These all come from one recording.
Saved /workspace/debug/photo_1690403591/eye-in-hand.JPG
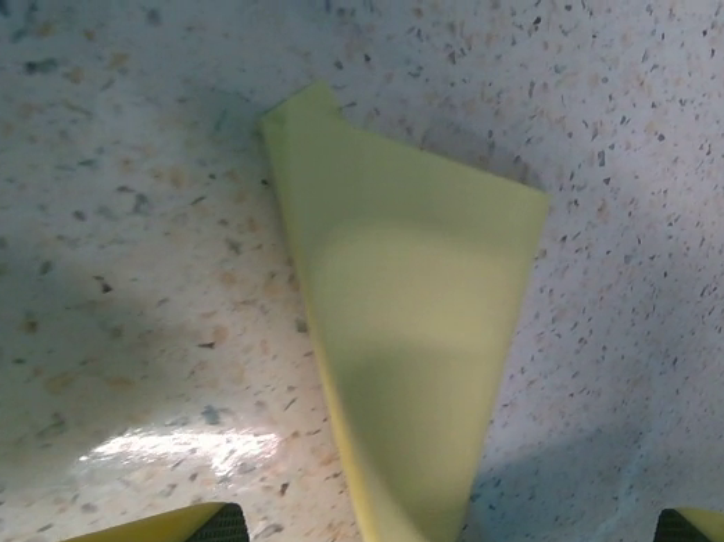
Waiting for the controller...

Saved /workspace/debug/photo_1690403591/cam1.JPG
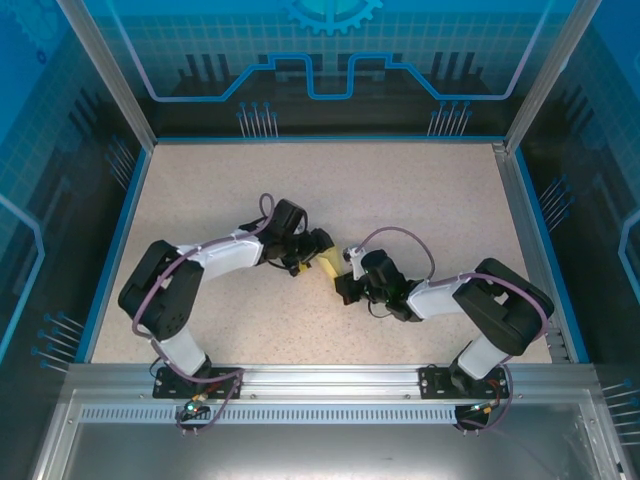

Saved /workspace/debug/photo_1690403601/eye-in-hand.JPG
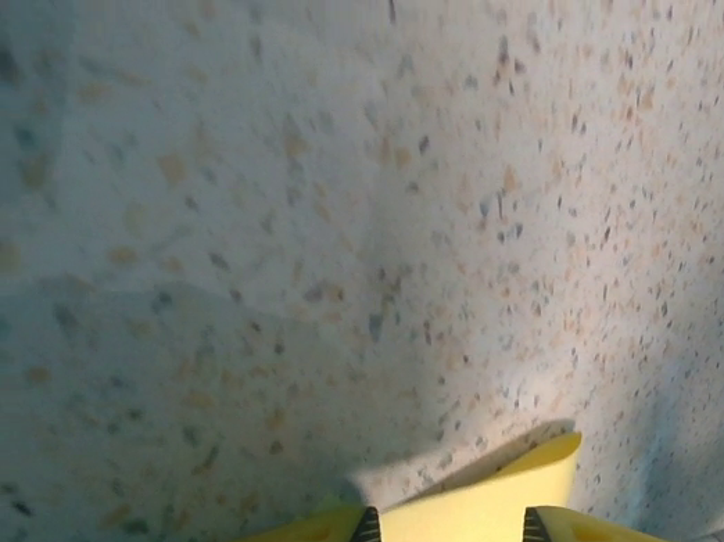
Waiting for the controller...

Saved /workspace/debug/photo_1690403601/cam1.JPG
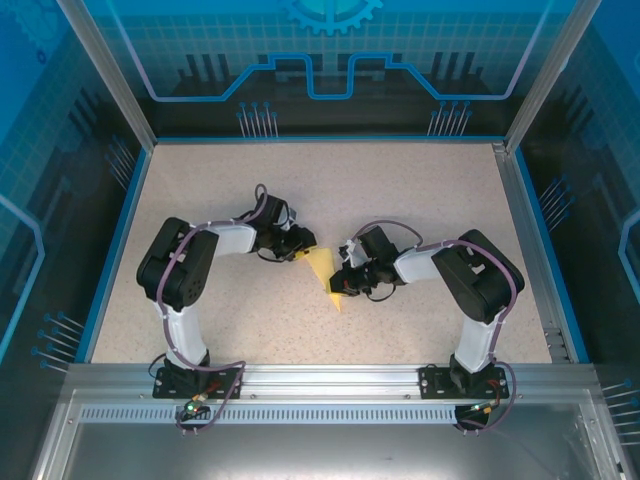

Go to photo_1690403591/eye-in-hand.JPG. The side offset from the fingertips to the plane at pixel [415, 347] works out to 0.01 metres left.
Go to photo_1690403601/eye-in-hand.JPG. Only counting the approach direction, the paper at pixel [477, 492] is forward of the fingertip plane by 0.02 metres.
